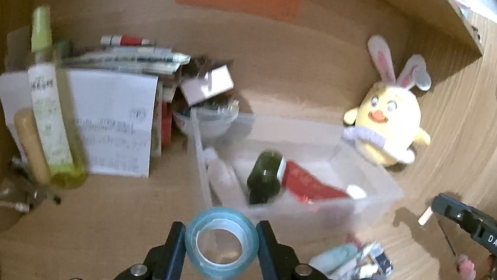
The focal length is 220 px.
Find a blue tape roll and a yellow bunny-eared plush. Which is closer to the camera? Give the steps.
Blue tape roll: pixel (218, 218), depth: about 11.9 cm
Yellow bunny-eared plush: pixel (390, 111), depth: about 33.5 cm
Depths: 11.9 < 33.5
Answer: blue tape roll
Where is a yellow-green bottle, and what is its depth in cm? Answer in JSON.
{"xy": [51, 96], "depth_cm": 16.6}
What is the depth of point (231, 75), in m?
0.371
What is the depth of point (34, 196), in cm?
21.0
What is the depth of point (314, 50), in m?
0.357
